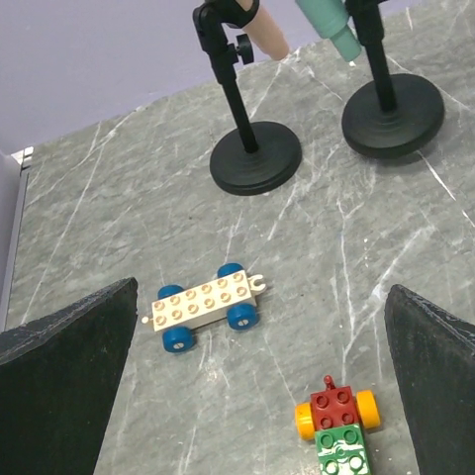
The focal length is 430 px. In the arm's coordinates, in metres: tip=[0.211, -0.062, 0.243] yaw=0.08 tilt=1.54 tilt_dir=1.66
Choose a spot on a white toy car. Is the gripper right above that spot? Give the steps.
White toy car: pixel (206, 302)
Spot straight below the gripper: (325, 425)
Error right in the picture ≈ -0.106 m
Error up in the picture ≈ 0.117 m
Picture right, in the arm's axes = (cos(yaw), sin(yaw)) = (cos(0.08), sin(0.08)) = (0.997, 0.080)
Picture up, in the arm's axes = (-sin(yaw), cos(yaw)) = (-0.080, 0.997)
Move = error right × picture right + error up × picture up = -0.106 × (0.997, 0.080) + 0.117 × (-0.080, 0.997) = (-0.115, 0.108) m
Goal = tip + move = (0.211, -0.062) + (-0.115, 0.108) = (0.096, 0.046) m
Distance to move = √((-0.115)² + 0.108²) = 0.158 m
Lined up (within 0.02 m)? 0.158 ≥ 0.02, so no
